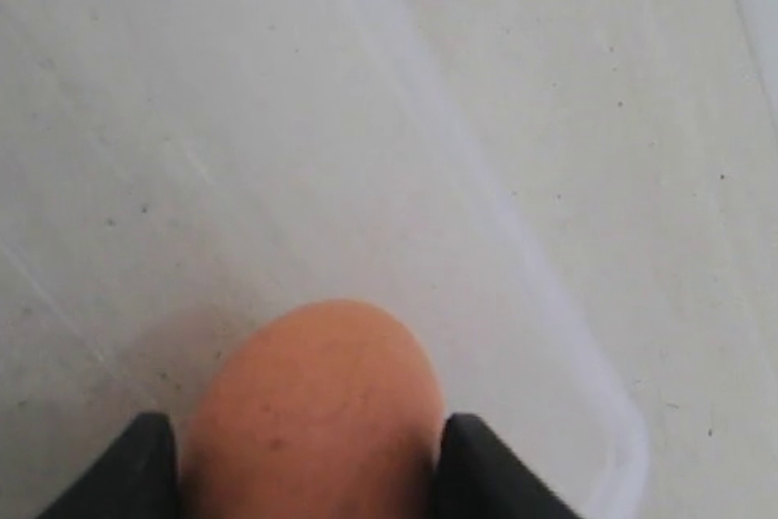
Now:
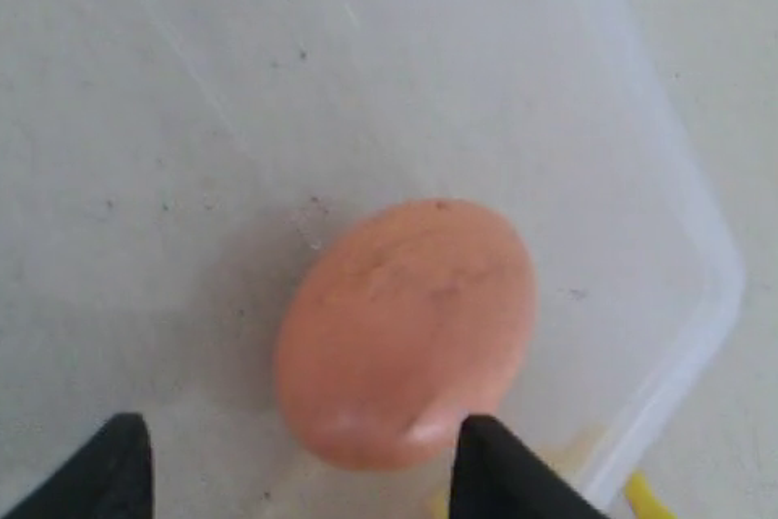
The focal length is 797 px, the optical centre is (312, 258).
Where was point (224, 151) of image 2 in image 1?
[53, 324]
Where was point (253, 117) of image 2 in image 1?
[90, 280]
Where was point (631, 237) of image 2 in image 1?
[539, 368]
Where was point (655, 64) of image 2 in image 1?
[543, 182]
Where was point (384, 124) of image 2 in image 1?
[253, 272]
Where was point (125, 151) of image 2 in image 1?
out of view
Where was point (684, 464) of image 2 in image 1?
out of view
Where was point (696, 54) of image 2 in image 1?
[583, 169]
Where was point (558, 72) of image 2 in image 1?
[443, 198]
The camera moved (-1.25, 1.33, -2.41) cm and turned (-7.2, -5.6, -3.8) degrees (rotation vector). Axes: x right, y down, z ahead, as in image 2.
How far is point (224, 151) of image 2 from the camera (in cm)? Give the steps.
Match in image 1: (53, 324)
Lens distortion: small
Without the rotation = (53, 324) rotated by (7.2, 5.6, 3.8) degrees = (137, 209)
Disparity in x = 137 - 224 = -87 px
Pixels from centre = 137 - 312 = -175 px
Depth = (focal length · move right - pixels from centre · move ahead) / disparity = (797 · (-1.25) - (-175) · (-2.41)) / (-87) = (-996.25 - 421.75) / (-87) = -1418 / (-87) = 16.3 cm
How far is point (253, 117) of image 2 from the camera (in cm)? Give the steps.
Match in image 1: (90, 280)
Lens distortion: small
Without the rotation = (90, 280) rotated by (7.2, 5.6, 3.8) degrees = (173, 168)
Disparity in x = 173 - 253 = -80 px
Pixels from centre = 173 - 312 = -139 px
Depth = (focal length · move right - pixels from centre · move ahead) / disparity = (797 · (-1.25) - (-139) · (-2.41)) / (-80) = (-996.25 - 334.99) / (-80) = -1331.24 / (-80) = 16.6 cm
